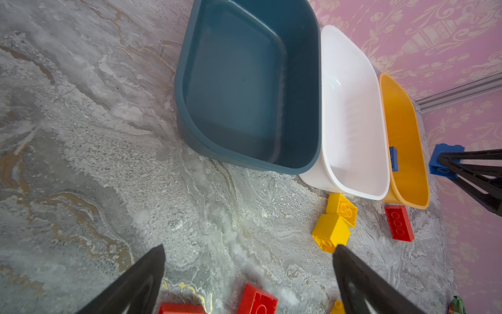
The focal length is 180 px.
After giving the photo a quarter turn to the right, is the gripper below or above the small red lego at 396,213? Above.
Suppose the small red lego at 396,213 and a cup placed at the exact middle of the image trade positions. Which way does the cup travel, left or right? Right.
